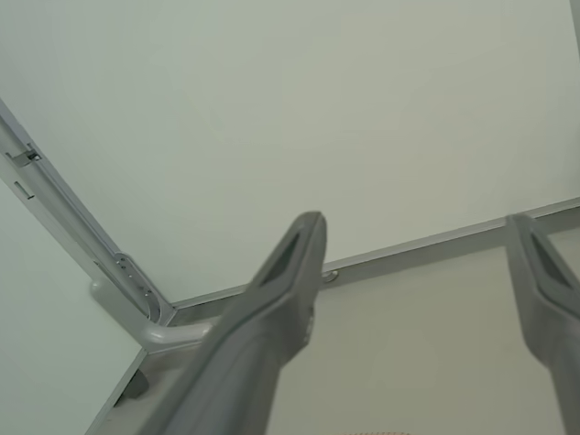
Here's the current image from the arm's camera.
**The spot at pixel 96,188 is less than 10 inches from camera, true? Return a boolean.**
false

**I'm wondering how far the spot at pixel 219,264 is from the spot at pixel 549,316. Answer in inches.**
35.8 inches

**What's the camera depth reading for the spot at pixel 549,316? Answer in inches.**
3.0 inches

